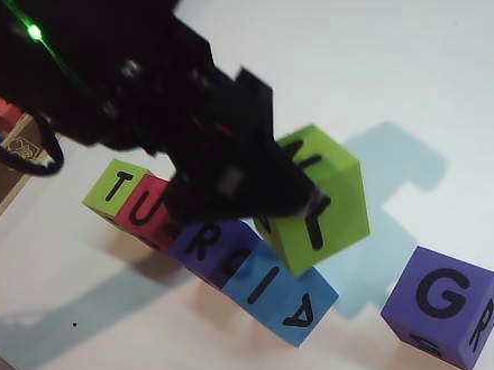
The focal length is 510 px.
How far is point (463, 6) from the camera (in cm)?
47.0
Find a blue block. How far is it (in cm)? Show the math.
Location: (285, 303)
Endpoints: (245, 261), (319, 320)
Size in pixels = √((319 − 245)² + (320 − 261)²) = 95 px
Physical size ≈ 6.9 cm
Depth = focal length × physical size / size in pixels = 510 × 6.9 / 95 = 37.0 cm
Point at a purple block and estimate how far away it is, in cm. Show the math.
Location: (445, 303)
Endpoints: (397, 282), (492, 327)
Size in pixels = √((492 − 397)² + (327 − 282)²) = 105 px
Physical size ≈ 6.4 cm
Depth = focal length × physical size / size in pixels = 510 × 6.4 / 105 = 31.1 cm
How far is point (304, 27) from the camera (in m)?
0.544
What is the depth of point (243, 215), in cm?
21.7
